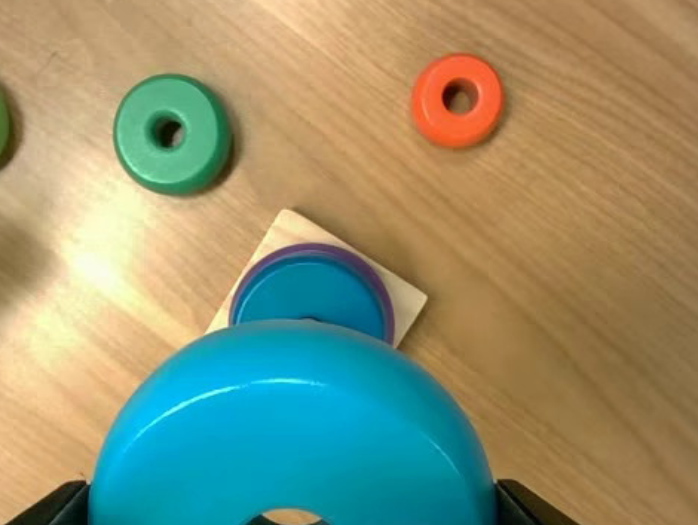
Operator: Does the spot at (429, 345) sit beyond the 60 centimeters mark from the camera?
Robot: no
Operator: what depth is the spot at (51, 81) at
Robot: 29.0 centimeters
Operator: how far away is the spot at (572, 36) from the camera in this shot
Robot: 30.3 centimeters
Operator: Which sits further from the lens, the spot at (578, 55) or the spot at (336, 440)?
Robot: the spot at (578, 55)
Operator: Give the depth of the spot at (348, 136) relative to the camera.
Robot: 29.9 centimeters
